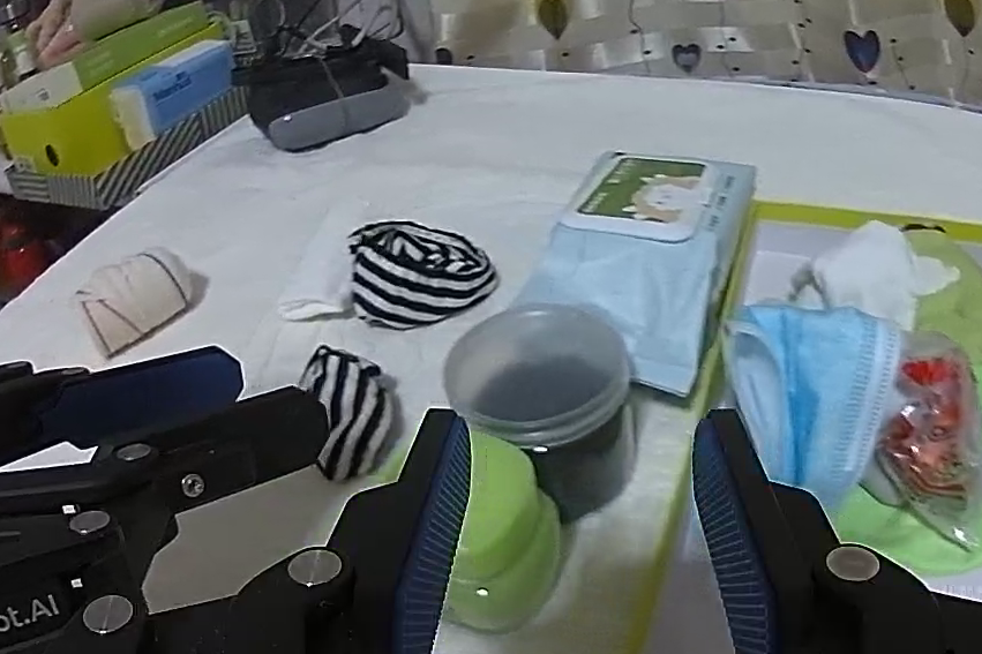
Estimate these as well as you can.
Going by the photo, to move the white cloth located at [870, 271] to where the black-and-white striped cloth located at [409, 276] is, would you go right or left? left
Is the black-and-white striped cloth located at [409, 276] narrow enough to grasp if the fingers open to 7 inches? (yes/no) yes
